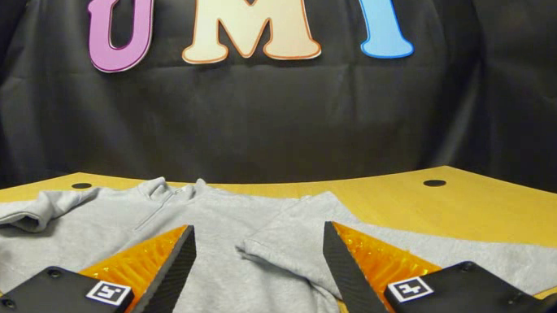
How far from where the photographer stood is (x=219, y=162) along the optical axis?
67.7 centimetres

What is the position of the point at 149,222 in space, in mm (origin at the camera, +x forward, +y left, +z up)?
(364, 197, -126)

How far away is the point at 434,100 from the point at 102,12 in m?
1.077

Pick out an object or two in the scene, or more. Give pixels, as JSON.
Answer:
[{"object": "yellow wooden table", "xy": [472, 209]}, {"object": "sleeve", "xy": [501, 264]}]

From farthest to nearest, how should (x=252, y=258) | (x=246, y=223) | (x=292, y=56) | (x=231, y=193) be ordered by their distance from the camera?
(x=292, y=56)
(x=231, y=193)
(x=246, y=223)
(x=252, y=258)

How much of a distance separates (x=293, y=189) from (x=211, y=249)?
0.338 m

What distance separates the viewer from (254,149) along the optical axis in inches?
26.47

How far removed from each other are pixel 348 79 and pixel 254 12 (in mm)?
323

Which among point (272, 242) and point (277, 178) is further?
point (277, 178)

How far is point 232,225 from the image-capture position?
15.15 inches

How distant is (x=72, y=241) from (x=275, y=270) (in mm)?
280

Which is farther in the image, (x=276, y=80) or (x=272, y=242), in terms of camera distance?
(x=276, y=80)

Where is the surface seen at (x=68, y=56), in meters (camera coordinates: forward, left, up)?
(0.570, 0.673, 0.324)

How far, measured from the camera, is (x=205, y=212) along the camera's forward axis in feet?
1.401

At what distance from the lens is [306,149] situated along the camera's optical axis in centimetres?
67.8

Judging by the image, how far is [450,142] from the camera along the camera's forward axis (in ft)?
2.303

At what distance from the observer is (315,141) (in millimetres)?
675

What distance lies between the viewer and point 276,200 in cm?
48.3
